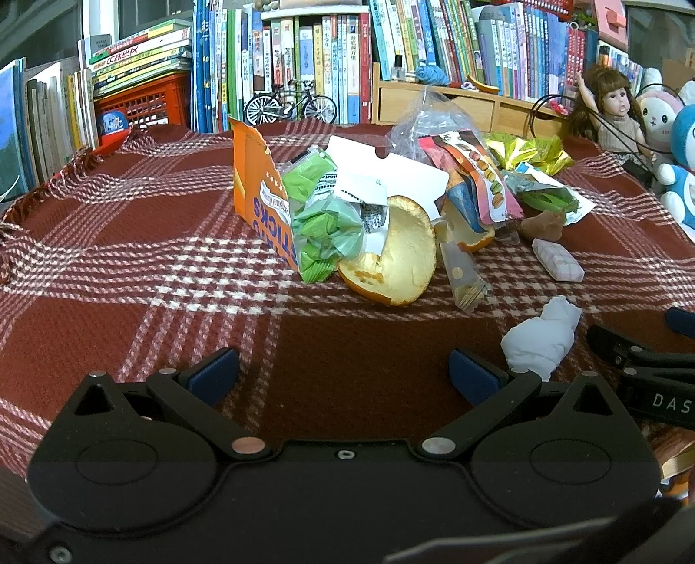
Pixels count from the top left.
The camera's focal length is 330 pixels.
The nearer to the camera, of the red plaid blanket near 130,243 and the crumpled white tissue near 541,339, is the crumpled white tissue.
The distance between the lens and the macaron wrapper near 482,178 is 209 mm.
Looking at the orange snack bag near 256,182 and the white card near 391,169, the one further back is the white card.
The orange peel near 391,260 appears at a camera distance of 201 mm.
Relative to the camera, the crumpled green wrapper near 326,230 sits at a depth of 163 mm.
